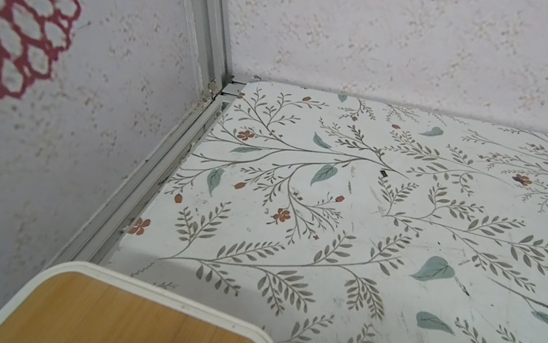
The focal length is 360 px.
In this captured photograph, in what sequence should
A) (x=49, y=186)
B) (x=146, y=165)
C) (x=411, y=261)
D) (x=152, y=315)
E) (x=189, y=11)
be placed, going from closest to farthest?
(x=152, y=315) → (x=411, y=261) → (x=49, y=186) → (x=146, y=165) → (x=189, y=11)

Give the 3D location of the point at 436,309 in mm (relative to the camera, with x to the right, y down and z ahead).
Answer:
(105, 84, 223)

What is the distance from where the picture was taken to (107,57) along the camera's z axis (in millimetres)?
334

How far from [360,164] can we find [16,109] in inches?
10.43

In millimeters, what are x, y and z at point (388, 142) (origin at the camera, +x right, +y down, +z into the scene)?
(115, -27, 356)

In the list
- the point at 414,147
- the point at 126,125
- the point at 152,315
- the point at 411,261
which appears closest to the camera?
the point at 152,315

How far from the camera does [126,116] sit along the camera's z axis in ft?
1.213

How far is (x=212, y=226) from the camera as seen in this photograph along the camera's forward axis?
27.9 centimetres

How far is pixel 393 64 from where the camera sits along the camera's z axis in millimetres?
424

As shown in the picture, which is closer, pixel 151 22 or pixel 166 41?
pixel 151 22

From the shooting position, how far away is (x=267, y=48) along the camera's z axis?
47.0 cm

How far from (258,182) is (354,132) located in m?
0.119

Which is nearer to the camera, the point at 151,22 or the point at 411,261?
the point at 411,261

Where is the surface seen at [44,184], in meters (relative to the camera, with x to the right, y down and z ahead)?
(-0.177, 0.010, 0.298)

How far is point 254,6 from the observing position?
0.445 m

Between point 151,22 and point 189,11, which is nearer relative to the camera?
point 151,22

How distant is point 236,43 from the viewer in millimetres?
481

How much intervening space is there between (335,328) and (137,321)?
4.52 inches

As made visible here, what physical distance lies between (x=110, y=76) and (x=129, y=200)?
0.361 feet

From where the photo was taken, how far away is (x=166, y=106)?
0.430 meters

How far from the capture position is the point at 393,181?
12.33 inches

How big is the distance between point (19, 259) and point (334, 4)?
0.373 m

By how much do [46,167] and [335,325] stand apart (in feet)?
0.800
